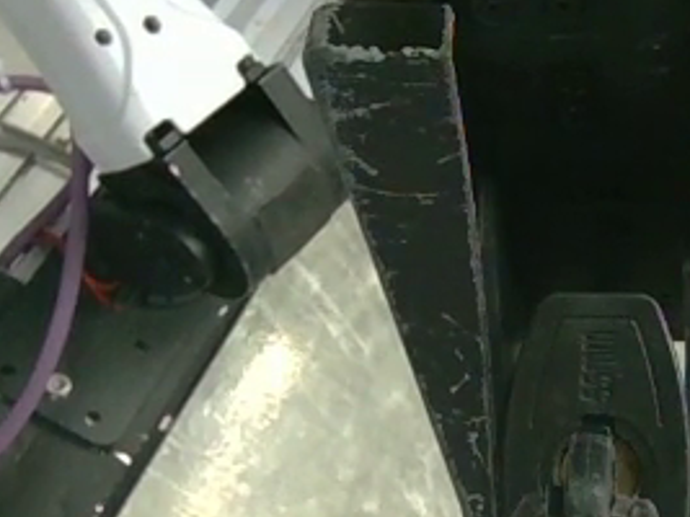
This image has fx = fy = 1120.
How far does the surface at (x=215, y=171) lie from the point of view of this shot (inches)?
18.0

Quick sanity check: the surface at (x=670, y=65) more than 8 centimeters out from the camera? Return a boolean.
true

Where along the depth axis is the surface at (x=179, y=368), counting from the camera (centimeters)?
56.8

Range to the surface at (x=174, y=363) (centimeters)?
56.5

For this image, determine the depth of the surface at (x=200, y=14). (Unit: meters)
0.459

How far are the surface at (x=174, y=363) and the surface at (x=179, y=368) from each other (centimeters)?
0.4

